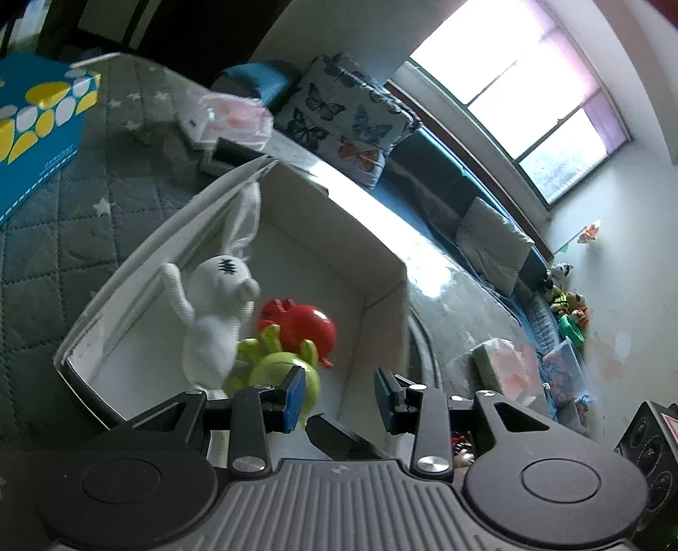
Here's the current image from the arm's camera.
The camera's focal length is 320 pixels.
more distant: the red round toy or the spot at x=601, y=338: spot at x=601, y=338
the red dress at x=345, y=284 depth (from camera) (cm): No red dress in this image.
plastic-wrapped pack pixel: x=229, y=119
